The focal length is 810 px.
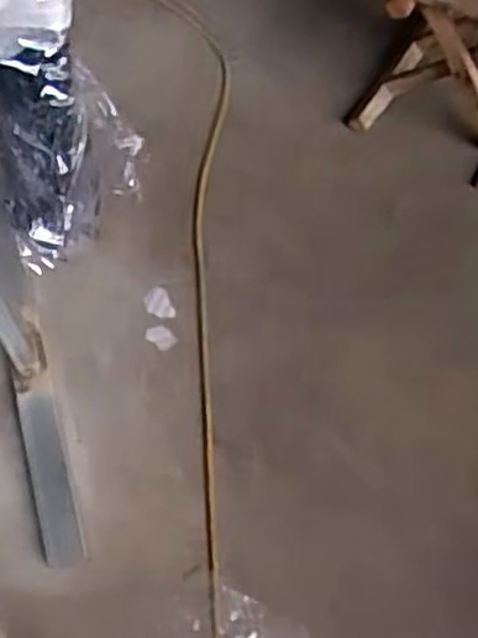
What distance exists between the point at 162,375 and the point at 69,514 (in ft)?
0.754

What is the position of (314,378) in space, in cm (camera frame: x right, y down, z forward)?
(10.1, 8.2, 109.2)

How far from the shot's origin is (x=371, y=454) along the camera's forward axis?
102.5cm

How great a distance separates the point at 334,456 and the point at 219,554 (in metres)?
0.192

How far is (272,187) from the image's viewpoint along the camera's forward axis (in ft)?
4.084

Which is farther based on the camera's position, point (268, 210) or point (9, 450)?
point (268, 210)

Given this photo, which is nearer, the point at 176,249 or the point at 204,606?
the point at 204,606

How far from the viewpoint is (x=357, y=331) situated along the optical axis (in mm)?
1119

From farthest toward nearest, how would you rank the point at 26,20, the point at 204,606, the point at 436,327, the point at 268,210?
the point at 268,210
the point at 436,327
the point at 204,606
the point at 26,20

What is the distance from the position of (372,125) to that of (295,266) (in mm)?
255

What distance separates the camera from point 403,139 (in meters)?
1.253

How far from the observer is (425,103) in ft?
4.026

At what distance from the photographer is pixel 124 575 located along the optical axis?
3.205ft

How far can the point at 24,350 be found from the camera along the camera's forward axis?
105.9 centimetres

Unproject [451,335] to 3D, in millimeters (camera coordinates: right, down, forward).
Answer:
(277, 23, 1070)

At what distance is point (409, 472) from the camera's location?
3.319 ft

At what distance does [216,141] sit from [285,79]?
0.171 meters

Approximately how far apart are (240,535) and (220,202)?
1.630 feet

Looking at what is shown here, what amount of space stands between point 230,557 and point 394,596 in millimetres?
212

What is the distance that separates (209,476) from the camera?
3.419ft

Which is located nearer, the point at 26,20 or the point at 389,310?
the point at 26,20

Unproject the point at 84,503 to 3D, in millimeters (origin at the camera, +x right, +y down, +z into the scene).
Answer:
(-198, 237, 1016)

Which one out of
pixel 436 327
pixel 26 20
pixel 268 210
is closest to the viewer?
pixel 26 20
